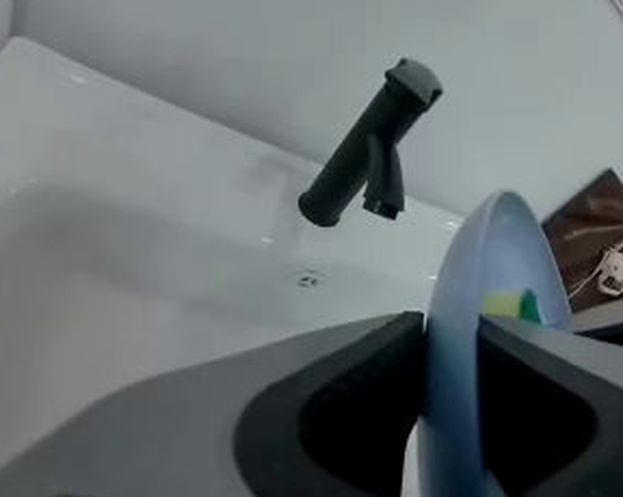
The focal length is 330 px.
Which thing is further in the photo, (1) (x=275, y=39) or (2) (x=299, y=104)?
(2) (x=299, y=104)

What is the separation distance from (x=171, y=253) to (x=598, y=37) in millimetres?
522

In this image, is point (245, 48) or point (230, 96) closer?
point (245, 48)

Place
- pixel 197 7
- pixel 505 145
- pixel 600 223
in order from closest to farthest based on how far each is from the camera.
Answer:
pixel 197 7, pixel 505 145, pixel 600 223

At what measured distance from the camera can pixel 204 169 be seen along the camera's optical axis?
310 mm

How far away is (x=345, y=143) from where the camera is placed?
10.97 inches

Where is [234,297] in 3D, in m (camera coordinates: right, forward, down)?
(-0.076, 0.350, 0.049)

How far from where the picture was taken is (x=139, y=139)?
0.291 metres

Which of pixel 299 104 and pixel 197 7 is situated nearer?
pixel 197 7

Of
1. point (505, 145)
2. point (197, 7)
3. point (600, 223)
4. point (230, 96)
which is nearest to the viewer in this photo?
point (197, 7)

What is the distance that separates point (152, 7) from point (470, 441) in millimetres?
386

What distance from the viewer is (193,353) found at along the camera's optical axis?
33.4 cm

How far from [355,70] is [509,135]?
0.227 metres

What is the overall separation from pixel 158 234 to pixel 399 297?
0.247 meters

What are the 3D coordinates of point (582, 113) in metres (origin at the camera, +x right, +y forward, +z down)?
(0.365, 0.315, -0.173)

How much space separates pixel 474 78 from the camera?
0.981 feet

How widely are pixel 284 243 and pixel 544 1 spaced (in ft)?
1.224

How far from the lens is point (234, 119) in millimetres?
360

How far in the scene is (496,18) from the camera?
24.1 cm

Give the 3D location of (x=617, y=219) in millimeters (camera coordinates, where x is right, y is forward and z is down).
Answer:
(501, 392, -18)

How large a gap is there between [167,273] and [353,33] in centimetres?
28.8

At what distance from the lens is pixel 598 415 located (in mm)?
47

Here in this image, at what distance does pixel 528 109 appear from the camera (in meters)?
0.321
